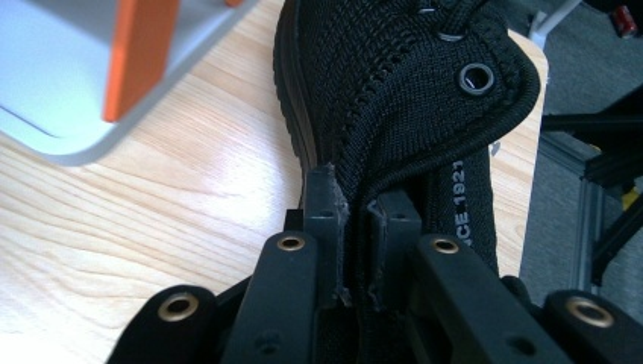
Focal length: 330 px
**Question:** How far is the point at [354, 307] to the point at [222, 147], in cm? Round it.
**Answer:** 13 cm

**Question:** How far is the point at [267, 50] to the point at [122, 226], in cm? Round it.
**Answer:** 14 cm

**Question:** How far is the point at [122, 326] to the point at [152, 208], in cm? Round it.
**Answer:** 6 cm

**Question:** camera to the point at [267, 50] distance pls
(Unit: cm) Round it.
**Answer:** 22 cm

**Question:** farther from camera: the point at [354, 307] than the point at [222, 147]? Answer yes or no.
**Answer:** no

